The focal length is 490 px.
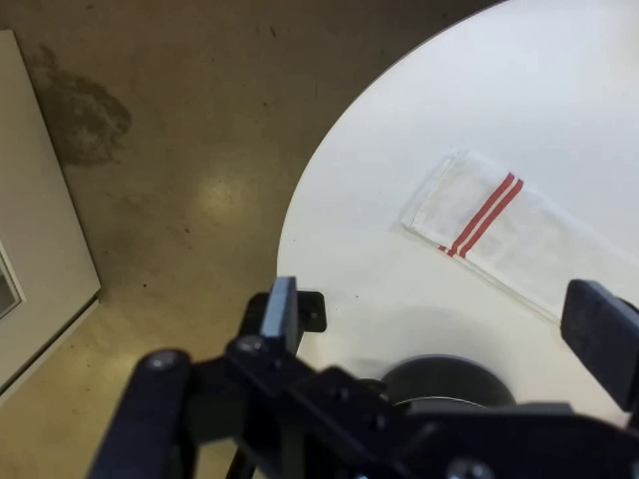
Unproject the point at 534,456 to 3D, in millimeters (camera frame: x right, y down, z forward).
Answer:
(37, 38, 84)

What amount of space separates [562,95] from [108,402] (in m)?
2.37

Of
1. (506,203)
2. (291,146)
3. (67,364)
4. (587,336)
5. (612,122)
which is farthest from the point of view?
(67,364)

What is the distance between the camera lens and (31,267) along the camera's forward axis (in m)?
1.62

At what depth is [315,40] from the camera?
1.35 meters

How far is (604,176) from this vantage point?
595 mm

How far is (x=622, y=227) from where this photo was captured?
618 millimetres

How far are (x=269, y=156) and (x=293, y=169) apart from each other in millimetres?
84

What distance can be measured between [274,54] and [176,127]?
1.348 ft

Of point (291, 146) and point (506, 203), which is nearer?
point (506, 203)

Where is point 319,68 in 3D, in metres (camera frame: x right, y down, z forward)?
(0.000, -0.483, 1.382)

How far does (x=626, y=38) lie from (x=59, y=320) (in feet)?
6.00

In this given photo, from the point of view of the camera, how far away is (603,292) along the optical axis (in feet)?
0.47

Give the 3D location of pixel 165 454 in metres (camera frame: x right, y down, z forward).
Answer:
(-0.026, 0.036, 0.084)

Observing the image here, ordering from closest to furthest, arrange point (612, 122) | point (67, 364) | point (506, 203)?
point (612, 122) → point (506, 203) → point (67, 364)

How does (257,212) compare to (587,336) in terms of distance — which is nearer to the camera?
(587,336)

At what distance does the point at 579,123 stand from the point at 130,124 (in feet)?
4.60

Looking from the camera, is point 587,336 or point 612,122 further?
point 612,122

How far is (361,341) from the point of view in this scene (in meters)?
0.81

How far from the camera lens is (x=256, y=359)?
0.364ft

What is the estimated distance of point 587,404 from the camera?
76.3cm

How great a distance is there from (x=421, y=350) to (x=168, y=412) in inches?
28.97

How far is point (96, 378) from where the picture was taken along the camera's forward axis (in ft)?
7.40
